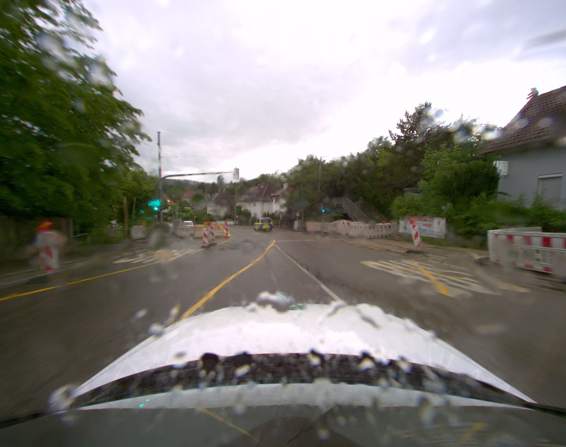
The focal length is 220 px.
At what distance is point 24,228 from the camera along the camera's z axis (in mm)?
8310

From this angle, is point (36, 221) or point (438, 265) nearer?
point (438, 265)

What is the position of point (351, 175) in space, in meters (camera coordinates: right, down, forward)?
(9.21, -6.32, 28.66)

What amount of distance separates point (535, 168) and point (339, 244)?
33.4ft

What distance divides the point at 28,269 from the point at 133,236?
420 inches

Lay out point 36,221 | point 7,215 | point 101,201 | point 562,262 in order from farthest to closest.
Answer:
point 101,201 > point 36,221 > point 7,215 > point 562,262

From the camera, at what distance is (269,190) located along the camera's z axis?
5738 cm

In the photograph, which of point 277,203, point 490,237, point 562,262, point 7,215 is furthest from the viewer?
point 277,203

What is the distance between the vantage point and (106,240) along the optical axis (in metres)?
13.7

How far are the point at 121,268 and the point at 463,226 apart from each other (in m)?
15.2

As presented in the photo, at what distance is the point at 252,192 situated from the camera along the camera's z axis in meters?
62.3

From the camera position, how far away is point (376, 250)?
11.3 m

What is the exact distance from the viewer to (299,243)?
15095mm

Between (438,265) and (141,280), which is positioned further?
(438,265)

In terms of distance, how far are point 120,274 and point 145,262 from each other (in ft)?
6.50

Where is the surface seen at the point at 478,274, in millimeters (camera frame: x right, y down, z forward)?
(5637, 1438, 6107)

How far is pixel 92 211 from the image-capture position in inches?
422

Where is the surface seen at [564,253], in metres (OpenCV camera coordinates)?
(7.07, 0.75, 5.29)

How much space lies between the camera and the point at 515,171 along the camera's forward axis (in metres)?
10.9

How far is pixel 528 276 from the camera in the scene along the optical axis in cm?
535

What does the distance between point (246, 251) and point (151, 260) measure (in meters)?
4.26

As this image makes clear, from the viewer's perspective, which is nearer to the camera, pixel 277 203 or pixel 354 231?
pixel 354 231

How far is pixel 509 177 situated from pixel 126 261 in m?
18.9
